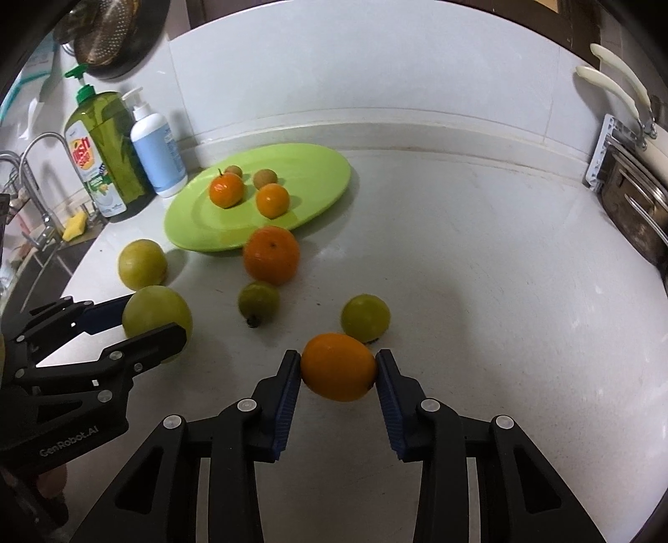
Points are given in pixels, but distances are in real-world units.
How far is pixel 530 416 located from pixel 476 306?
89 millimetres

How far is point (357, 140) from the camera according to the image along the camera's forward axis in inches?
12.86

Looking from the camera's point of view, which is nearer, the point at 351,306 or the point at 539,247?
the point at 351,306

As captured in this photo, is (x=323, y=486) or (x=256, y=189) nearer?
(x=323, y=486)

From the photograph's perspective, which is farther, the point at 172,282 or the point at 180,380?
the point at 172,282

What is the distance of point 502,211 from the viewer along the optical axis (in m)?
0.235

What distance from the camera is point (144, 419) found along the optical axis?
0.127 meters

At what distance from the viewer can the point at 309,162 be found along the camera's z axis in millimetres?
292

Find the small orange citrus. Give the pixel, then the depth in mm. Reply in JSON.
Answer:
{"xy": [338, 366], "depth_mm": 103}

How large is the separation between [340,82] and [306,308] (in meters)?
0.306

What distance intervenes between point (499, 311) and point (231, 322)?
19.7 centimetres

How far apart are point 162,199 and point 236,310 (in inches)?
11.35

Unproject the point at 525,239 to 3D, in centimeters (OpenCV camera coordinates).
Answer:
(19.0, -4.9, 20.7)

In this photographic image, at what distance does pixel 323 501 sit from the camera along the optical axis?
0.101 meters

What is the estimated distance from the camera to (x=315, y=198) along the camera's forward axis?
23.6cm

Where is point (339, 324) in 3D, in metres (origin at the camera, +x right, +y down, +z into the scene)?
(0.001, 0.024, 0.168)

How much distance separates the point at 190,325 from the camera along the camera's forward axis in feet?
0.466

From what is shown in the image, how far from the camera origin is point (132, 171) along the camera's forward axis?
267 mm
